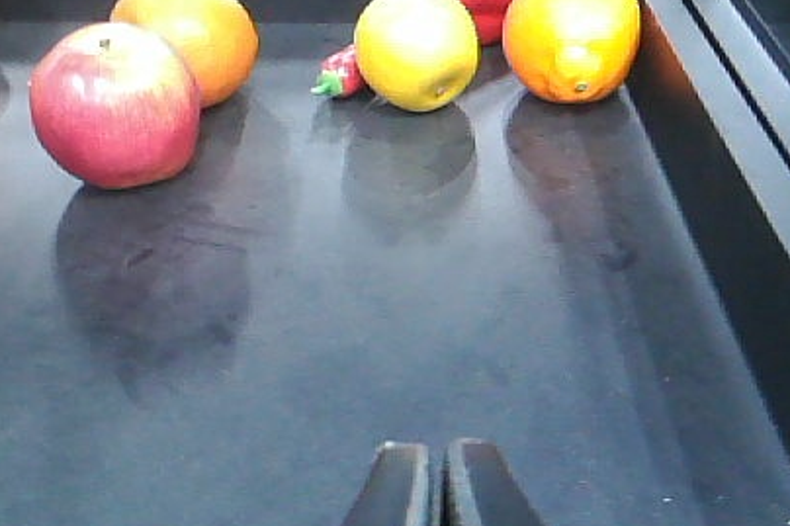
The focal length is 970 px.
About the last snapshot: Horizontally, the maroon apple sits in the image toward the left.
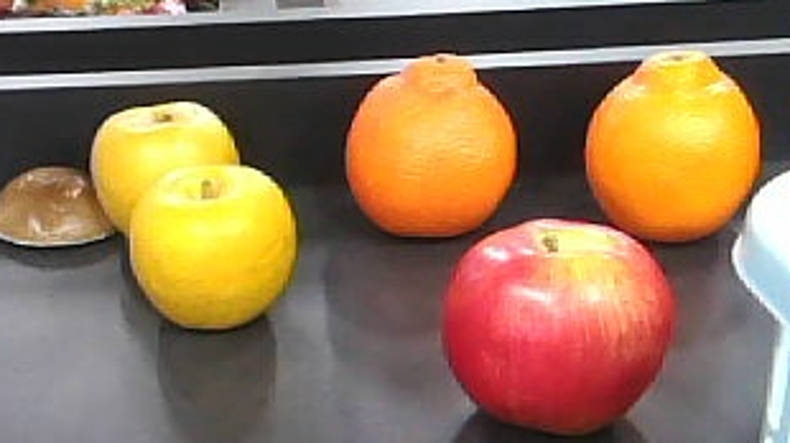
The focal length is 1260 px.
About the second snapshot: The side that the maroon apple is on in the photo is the right.
